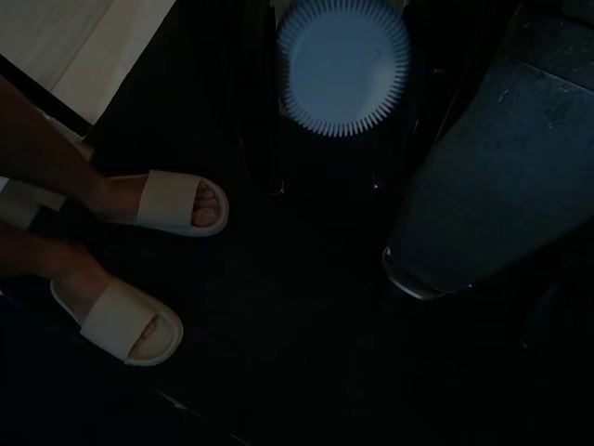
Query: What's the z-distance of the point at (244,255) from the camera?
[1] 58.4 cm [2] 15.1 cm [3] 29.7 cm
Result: 1
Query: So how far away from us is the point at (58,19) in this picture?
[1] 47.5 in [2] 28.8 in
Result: 2
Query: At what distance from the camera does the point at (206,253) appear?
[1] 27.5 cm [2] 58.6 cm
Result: 2
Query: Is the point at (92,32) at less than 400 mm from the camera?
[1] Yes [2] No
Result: 2
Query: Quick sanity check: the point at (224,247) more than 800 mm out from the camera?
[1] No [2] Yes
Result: 1
